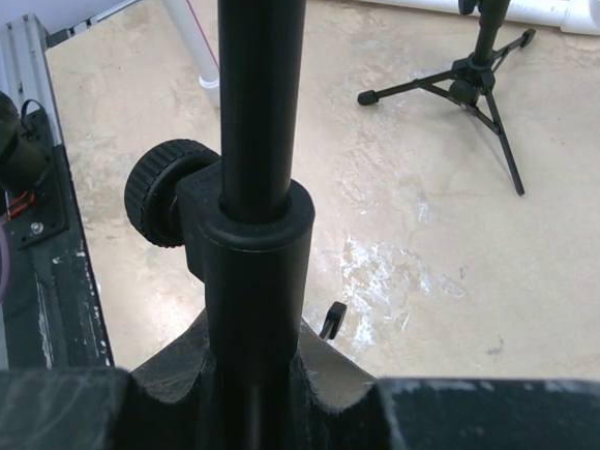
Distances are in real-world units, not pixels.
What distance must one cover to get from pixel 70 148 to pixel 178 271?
9.61 inches

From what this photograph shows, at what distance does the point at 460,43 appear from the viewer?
0.52 m

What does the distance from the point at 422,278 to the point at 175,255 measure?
0.25 m

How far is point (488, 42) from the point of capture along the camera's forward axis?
392 millimetres

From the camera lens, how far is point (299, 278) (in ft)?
0.25

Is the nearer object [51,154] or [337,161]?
[337,161]

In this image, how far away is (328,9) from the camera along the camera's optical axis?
57.6cm

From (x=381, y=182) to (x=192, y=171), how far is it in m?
0.40

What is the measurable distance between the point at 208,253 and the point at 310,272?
1.239 feet

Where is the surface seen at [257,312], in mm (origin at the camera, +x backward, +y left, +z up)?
(-75, 7, -15)

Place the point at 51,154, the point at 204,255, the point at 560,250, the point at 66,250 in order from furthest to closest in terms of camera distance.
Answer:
1. the point at 51,154
2. the point at 66,250
3. the point at 560,250
4. the point at 204,255

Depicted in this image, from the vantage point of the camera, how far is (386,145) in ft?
1.59

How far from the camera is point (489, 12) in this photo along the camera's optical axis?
36.0 centimetres

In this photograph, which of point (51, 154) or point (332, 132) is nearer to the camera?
point (332, 132)

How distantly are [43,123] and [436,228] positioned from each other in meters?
0.51

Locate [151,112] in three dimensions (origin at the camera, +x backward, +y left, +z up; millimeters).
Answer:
(-561, 190, 144)

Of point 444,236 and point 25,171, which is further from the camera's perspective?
point 25,171

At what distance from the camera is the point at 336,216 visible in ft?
1.52

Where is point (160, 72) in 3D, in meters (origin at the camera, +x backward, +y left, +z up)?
(-0.584, 0.186, 0.203)

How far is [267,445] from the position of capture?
0.309 feet

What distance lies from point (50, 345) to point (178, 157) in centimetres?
46.4

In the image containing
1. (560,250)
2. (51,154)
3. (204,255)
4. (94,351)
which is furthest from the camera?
(51,154)

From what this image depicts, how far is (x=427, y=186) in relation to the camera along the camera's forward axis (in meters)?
0.46
